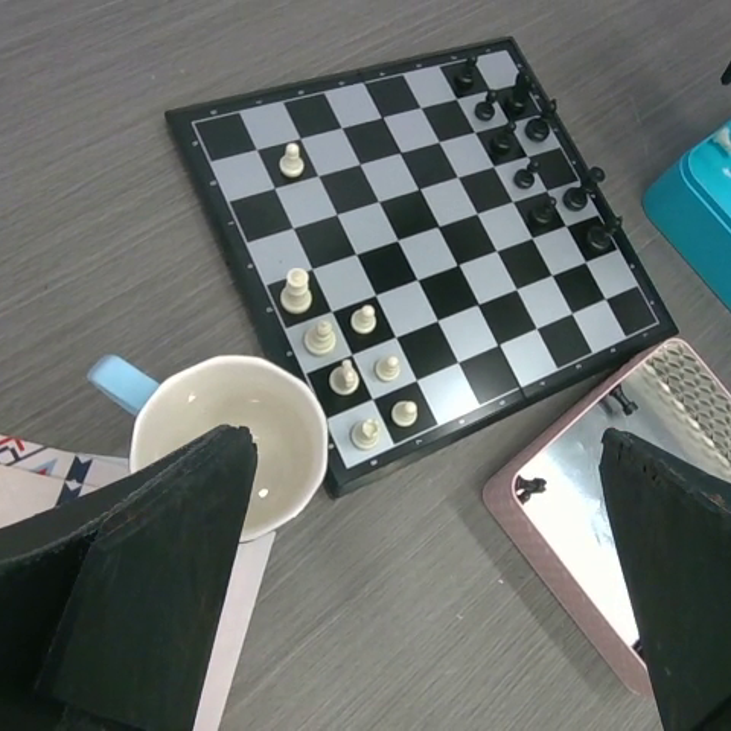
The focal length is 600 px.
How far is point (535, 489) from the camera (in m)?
0.39
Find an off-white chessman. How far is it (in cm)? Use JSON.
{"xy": [294, 297], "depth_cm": 37.2}
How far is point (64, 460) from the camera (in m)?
0.34
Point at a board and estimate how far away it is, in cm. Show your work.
Location: (405, 221)
Edge pixels: (346, 73), (504, 414)
Size in the image = √((504 - 346)² + (414 - 73)²) = 376 px
Physical size ≈ 27.7 cm
Distance from the camera = focal length × physical size / size in the image = 600 × 27.7 / 376 = 44.2 cm
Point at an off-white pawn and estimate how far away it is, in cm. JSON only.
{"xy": [363, 320], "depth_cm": 38.0}
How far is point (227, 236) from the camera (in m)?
0.38
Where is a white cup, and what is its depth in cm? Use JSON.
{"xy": [230, 389], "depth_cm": 28.2}
